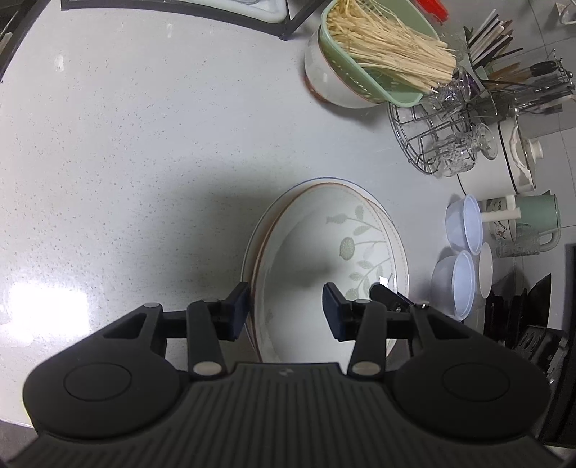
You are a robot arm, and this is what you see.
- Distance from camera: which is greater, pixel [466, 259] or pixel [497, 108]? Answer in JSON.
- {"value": "pixel [497, 108]"}
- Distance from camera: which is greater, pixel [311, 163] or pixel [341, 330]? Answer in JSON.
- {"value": "pixel [311, 163]"}
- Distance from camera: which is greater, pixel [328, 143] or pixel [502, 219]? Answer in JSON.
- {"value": "pixel [502, 219]"}
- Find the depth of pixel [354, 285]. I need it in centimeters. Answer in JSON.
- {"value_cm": 22.4}
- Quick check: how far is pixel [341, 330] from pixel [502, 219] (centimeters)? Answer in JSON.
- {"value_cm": 59.8}
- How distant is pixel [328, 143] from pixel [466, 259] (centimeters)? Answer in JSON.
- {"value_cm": 33.4}
